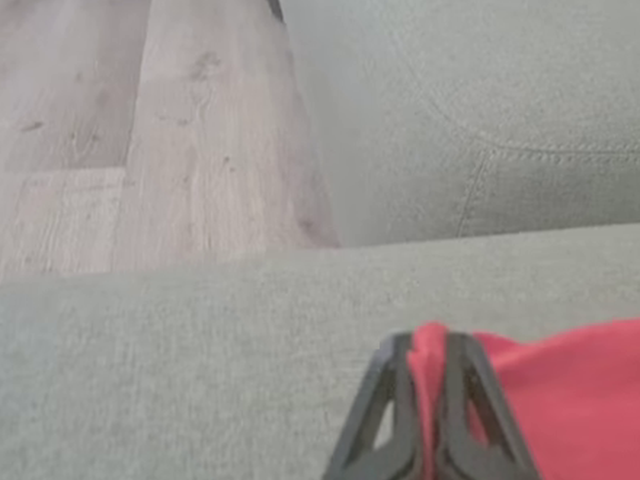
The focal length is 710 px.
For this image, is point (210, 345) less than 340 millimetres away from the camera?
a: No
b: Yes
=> b
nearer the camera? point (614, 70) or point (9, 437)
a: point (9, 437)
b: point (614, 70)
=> a
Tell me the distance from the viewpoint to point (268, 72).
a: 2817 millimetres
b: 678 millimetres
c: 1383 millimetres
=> c
